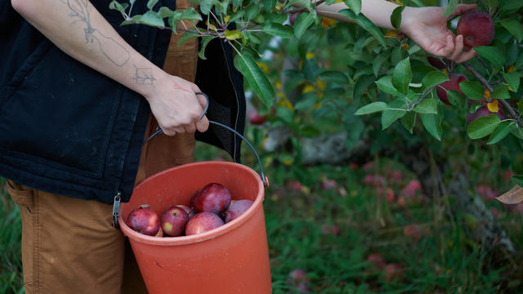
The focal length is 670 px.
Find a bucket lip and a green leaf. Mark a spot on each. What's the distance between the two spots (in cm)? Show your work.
Bucket lip: at (203, 234), depth ≈ 111.2 cm
Green leaf: at (256, 77), depth ≈ 118.2 cm
Gap in the image plane ≈ 28.1 cm
Depth gap = 118.2 - 111.2 = 7.0 cm
Straight-line distance = √(gap in the image plane² + depth gap²) = √(28.1² + 7.0²) = 29.0 cm
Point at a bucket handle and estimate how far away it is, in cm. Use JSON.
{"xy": [228, 128], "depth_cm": 127.3}
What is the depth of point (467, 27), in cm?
125.3
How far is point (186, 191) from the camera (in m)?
1.40
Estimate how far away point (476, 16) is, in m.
1.25
